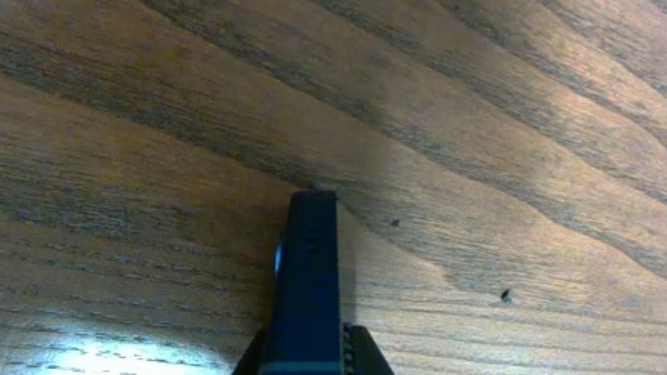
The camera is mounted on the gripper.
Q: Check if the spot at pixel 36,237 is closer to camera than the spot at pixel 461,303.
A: Yes.
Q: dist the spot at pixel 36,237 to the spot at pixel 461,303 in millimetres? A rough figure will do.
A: 86
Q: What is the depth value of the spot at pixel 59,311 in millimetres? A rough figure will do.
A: 81
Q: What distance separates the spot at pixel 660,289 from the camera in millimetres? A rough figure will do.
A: 138
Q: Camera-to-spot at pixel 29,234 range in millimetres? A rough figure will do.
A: 75
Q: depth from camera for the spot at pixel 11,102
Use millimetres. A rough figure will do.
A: 68
